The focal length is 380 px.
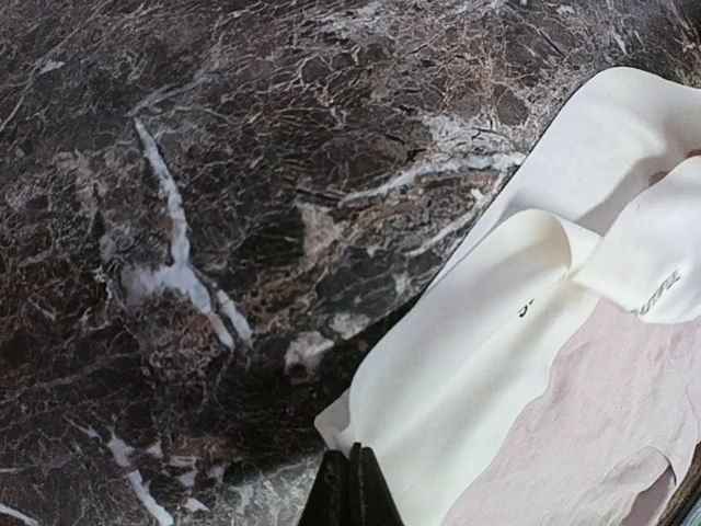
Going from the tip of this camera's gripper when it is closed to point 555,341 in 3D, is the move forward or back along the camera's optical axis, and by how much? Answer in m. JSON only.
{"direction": "forward", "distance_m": 0.026}

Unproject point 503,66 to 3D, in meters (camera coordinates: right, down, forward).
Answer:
(0.062, -0.075, 0.120)

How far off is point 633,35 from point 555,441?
227 mm

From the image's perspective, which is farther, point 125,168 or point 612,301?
point 612,301

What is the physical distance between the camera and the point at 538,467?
12.5 centimetres

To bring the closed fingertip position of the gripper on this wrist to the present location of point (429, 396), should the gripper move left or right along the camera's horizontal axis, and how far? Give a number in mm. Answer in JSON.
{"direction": "right", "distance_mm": 23}

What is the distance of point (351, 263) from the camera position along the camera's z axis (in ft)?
0.353

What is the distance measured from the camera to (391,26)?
4.27 inches

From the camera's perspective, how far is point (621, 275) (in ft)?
0.379

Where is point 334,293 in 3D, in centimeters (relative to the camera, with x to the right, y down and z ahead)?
(-0.2, 0.8, 10.6)

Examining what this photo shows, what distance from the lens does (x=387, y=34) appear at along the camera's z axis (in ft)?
0.355

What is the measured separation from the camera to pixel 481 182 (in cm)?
11.8

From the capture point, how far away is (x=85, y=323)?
89 mm

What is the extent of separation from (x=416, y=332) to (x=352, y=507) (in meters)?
0.052

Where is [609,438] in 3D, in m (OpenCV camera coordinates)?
(0.131, 0.085, 0.137)

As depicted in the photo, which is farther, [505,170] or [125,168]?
[505,170]

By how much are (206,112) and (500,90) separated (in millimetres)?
101

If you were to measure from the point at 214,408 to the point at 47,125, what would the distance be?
0.098 meters

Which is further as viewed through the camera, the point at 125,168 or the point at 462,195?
the point at 462,195

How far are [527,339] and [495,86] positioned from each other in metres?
0.090

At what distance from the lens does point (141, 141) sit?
0.299 ft

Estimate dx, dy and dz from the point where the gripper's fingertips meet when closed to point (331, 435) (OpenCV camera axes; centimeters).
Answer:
(-0.5, -0.8, 0.2)

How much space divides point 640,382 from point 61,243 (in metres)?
0.244

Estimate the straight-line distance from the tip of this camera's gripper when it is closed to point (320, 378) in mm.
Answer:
26

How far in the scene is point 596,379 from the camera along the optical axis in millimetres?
130
